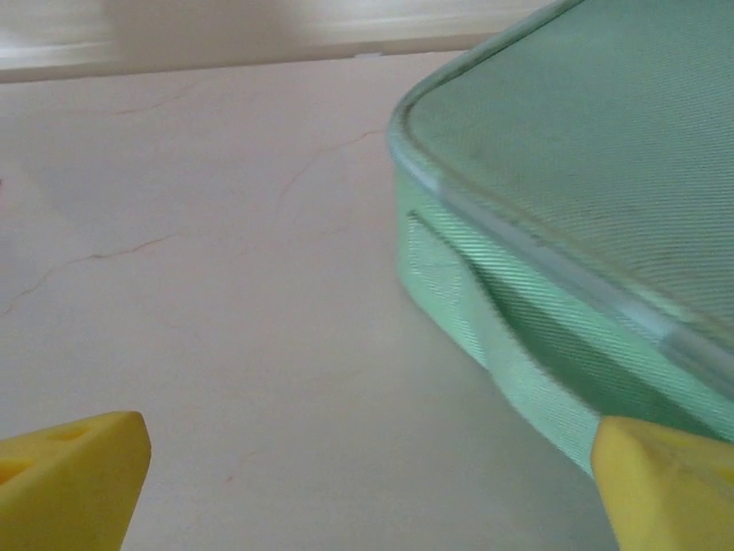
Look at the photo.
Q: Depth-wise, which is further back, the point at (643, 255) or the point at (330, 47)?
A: point at (330, 47)
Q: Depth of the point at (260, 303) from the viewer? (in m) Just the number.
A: 0.228
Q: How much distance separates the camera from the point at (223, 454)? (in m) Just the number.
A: 0.181
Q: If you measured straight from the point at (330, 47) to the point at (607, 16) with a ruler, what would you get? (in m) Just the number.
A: 0.278
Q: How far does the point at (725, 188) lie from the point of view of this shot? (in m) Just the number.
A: 0.129
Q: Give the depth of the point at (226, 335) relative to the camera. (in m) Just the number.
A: 0.218
